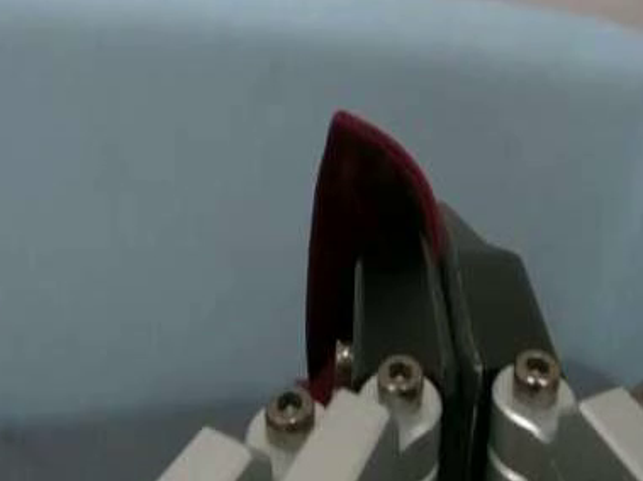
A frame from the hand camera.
Query: Compare the depth of pixel (x=257, y=476) and pixel (x=484, y=68); which is closer to the camera?
Result: Pixel (x=257, y=476)
Query: How much distance separates the camera from pixel (x=275, y=124)?
Result: 51 centimetres
Query: How far is pixel (x=458, y=383) from where the picture was taken?
Result: 10 centimetres
Query: Let me know the depth of pixel (x=525, y=187).
Result: 61 centimetres
Query: Could you estimate how far pixel (x=613, y=361) is from the camera?
Result: 75 centimetres
Query: Pixel (x=458, y=383) to pixel (x=613, y=361), how far?
Result: 77 centimetres
